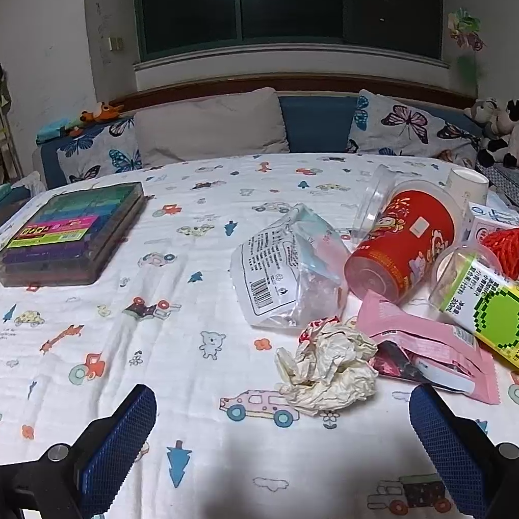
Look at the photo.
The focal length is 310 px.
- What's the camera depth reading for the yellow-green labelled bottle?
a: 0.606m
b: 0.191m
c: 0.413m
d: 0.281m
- b
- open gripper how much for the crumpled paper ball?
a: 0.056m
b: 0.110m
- a
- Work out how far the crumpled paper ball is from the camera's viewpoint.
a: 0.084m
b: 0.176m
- b
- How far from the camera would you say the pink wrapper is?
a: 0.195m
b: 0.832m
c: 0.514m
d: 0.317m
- a
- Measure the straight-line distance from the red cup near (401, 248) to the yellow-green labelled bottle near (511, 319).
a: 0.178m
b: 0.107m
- b
